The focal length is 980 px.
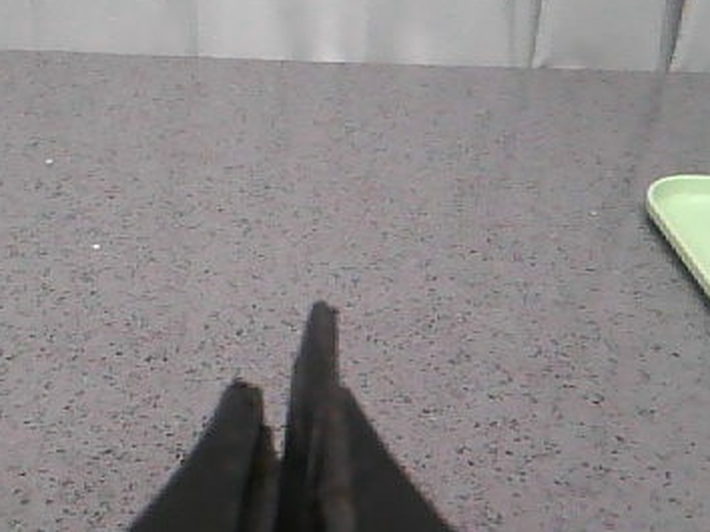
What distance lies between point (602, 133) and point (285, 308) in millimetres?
307

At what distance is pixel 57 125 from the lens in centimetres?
62.3

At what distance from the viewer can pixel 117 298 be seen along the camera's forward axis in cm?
46.9

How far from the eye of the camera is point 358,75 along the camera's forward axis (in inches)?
29.04

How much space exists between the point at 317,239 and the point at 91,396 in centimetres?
16.5

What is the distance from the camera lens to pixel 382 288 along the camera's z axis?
0.493m

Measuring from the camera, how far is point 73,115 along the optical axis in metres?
0.639

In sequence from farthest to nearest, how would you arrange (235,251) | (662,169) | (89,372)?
(662,169) → (235,251) → (89,372)

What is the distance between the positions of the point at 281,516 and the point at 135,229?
0.424 m

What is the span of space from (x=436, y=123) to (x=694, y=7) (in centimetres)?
24.4

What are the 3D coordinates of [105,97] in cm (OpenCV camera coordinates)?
(-17.2, -11.6, 66.8)

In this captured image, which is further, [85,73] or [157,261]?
[85,73]

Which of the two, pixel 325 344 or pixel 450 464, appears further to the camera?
pixel 450 464

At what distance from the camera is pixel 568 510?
1.233ft

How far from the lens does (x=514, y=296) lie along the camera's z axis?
0.497 meters

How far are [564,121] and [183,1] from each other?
0.957 ft

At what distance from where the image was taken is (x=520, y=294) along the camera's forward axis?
497 mm

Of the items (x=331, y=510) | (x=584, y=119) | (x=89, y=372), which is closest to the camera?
(x=331, y=510)

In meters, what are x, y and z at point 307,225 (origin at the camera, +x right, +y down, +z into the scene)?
(-0.026, -0.022, 0.539)

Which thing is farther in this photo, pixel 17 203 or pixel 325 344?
pixel 17 203

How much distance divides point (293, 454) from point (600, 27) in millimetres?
703

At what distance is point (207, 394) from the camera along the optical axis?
1.359 feet

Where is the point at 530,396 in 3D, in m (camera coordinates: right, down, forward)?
(0.075, 0.056, 0.430)
